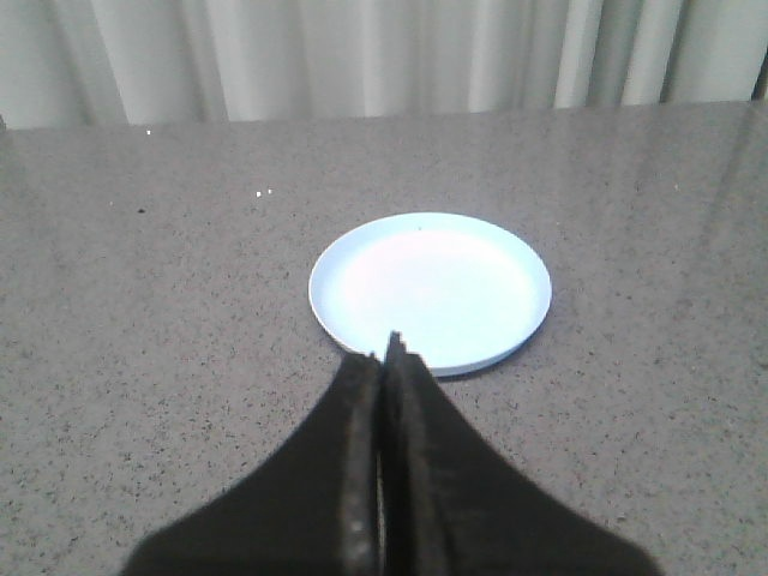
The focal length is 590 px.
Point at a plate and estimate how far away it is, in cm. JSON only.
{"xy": [449, 281], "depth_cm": 48.1}
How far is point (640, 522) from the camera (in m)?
0.317
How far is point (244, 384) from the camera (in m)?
0.404
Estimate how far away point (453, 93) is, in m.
0.743
